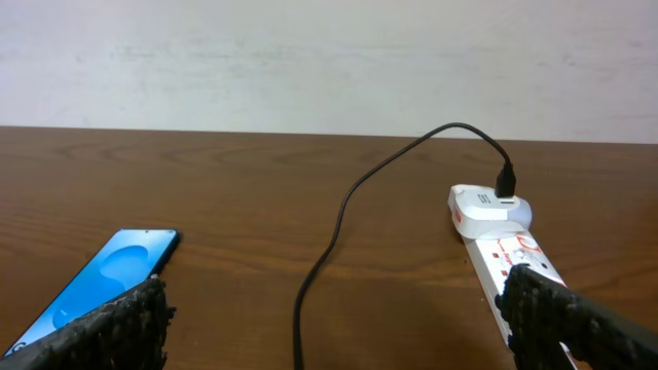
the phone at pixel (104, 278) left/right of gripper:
Left.
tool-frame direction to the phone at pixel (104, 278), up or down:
Down.
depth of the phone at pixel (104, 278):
317mm.
